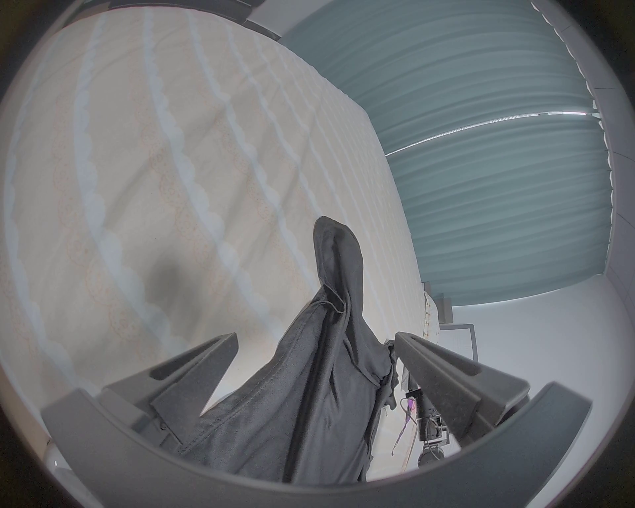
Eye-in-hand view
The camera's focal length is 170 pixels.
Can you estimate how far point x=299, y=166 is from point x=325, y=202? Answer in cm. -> around 7.1cm
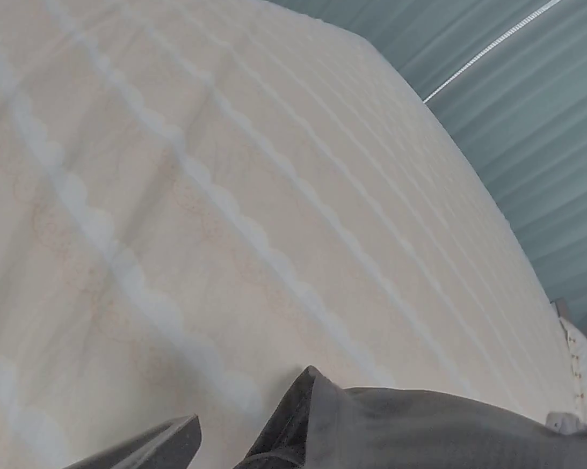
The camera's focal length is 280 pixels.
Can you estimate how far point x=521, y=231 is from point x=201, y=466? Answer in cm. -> around 159.1cm
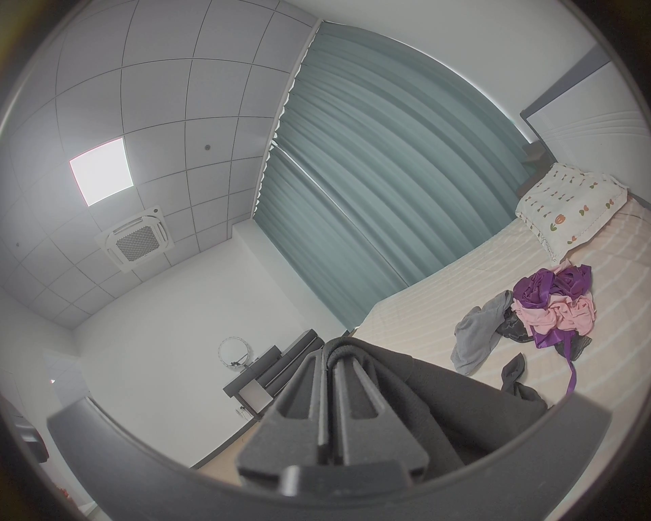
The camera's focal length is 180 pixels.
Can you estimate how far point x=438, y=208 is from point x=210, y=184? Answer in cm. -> around 269.5cm
